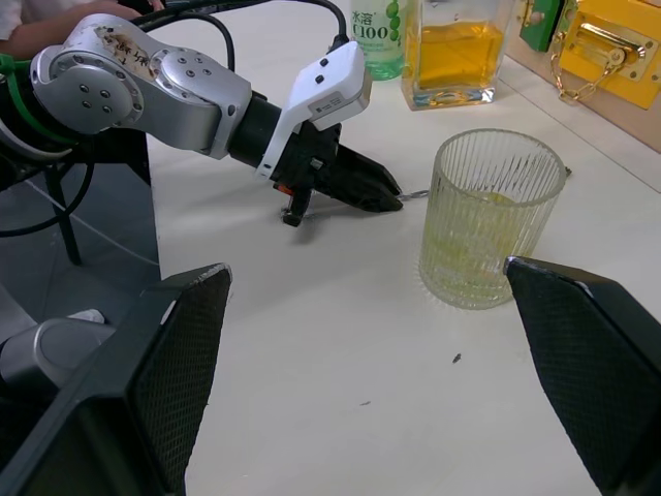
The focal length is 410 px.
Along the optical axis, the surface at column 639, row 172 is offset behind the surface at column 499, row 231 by 127 millimetres.
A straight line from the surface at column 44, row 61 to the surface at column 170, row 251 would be 144 millimetres long.
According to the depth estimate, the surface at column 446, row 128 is 409 millimetres from the camera.
